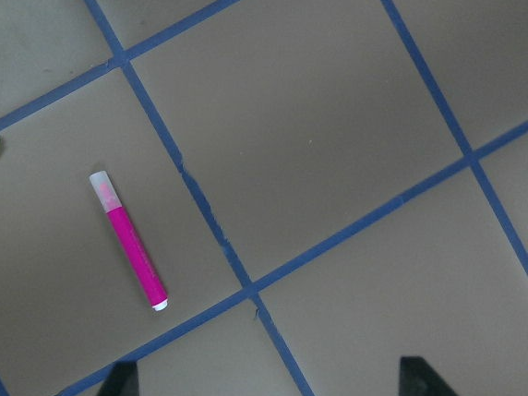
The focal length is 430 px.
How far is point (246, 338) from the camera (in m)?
0.39
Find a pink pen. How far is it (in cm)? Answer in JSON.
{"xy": [131, 242], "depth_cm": 37.7}
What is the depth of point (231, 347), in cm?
39.0
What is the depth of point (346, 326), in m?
0.39
